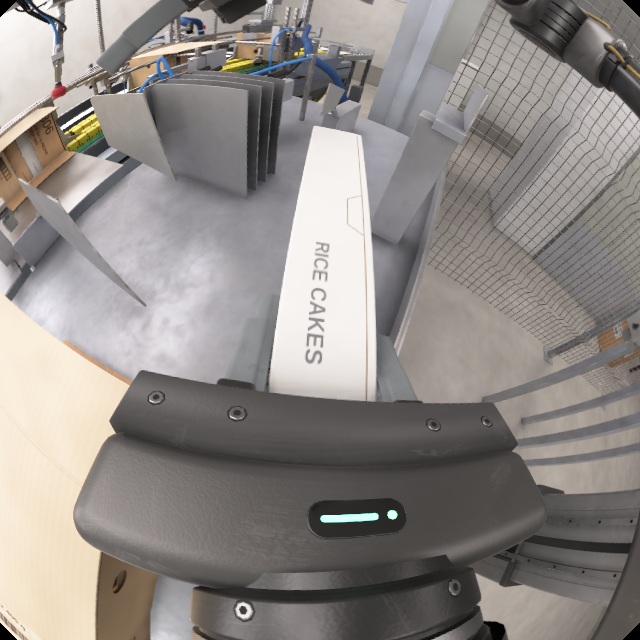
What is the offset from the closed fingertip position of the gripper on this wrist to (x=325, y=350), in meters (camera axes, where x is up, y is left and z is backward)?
(-0.014, -0.005, 0.056)

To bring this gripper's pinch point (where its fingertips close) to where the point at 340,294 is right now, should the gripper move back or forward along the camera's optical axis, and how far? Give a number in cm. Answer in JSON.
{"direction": "back", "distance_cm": 4.5}

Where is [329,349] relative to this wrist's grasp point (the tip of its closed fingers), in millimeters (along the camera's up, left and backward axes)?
(-13, -7, 56)

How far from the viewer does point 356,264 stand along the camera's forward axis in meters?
0.12

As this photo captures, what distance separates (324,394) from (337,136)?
7.25 inches

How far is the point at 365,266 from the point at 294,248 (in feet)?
0.11

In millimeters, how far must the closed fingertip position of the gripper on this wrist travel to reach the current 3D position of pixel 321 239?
49

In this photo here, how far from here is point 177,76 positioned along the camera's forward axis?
0.29m

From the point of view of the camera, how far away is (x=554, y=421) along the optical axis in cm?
138.0

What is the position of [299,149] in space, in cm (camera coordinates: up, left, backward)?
(40.1, 4.8, -53.5)

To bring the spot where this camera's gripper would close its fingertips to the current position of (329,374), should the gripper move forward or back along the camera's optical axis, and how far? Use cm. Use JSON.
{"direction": "back", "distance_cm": 5.9}

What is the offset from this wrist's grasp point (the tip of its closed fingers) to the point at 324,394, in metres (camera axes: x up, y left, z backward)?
(-0.029, -0.005, 0.063)

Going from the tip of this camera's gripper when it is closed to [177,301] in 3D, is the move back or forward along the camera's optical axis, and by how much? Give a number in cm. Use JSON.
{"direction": "forward", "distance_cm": 17.7}

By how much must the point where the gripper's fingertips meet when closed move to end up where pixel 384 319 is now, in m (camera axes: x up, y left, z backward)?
(-0.002, -0.096, -0.223)

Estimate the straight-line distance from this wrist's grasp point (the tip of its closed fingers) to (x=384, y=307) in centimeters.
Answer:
25.3

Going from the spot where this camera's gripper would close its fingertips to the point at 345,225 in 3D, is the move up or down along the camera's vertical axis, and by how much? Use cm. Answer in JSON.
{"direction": "up", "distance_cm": 4.4}

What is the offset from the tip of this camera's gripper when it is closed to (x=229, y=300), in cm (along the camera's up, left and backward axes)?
(2.4, 11.9, -19.2)

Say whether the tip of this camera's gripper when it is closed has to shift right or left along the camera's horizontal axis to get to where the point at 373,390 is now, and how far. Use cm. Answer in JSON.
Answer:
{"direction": "right", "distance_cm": 2.3}

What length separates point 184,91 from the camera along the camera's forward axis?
26.5 centimetres

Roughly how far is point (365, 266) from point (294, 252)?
0.03 metres
